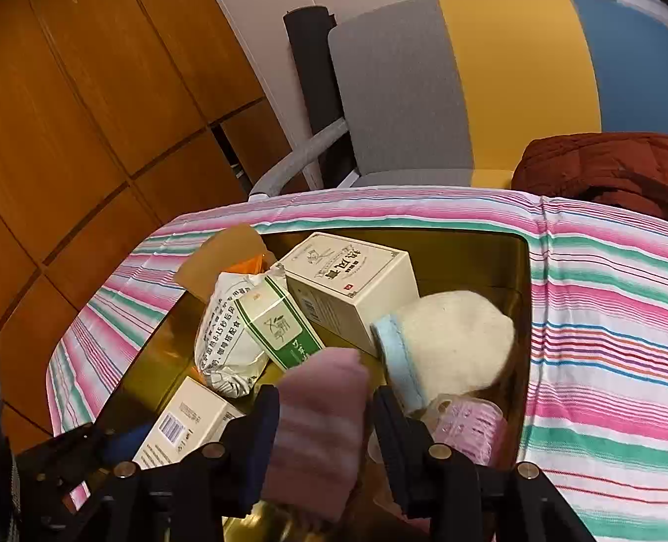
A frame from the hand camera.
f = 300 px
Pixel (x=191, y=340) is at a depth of 265 millimeters.
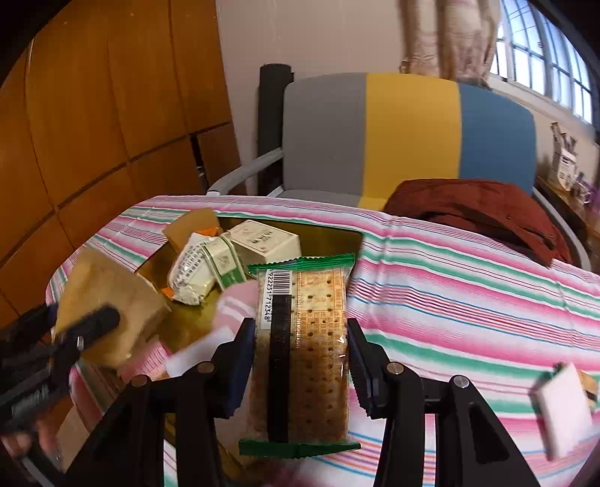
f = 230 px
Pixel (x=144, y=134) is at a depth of 740 millimeters.
